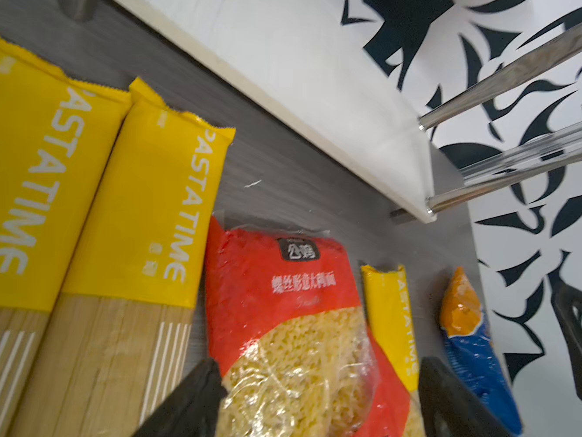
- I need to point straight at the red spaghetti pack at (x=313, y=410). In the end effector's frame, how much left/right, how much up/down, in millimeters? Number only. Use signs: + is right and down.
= -1, 155
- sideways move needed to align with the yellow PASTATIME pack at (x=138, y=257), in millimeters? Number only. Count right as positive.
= -116
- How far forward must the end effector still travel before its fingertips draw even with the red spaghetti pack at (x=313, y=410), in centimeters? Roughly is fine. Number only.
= 8
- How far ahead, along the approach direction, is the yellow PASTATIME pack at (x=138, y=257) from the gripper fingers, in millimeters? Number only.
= 97
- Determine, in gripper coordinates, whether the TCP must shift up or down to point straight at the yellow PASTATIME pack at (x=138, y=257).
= down
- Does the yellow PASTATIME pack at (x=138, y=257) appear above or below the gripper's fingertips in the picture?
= above
